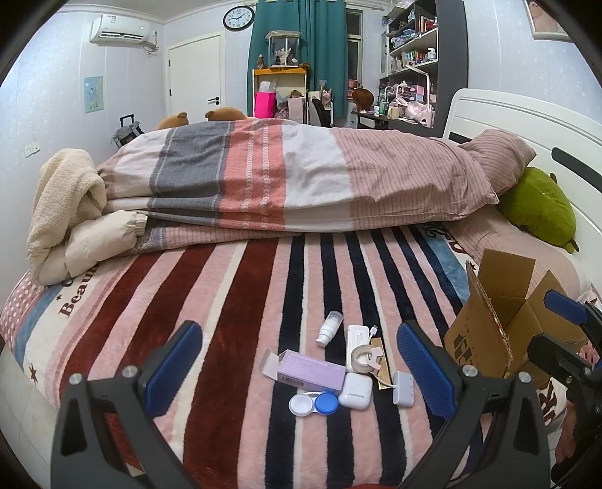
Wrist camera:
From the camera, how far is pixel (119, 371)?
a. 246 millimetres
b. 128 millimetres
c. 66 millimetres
a
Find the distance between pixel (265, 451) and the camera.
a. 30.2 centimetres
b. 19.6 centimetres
b
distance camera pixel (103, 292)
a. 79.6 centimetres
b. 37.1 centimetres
b
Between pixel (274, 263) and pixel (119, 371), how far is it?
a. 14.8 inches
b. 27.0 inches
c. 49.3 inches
a
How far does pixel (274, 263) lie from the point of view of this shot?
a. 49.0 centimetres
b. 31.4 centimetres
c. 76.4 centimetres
a
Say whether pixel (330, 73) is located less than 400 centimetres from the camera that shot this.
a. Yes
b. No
a
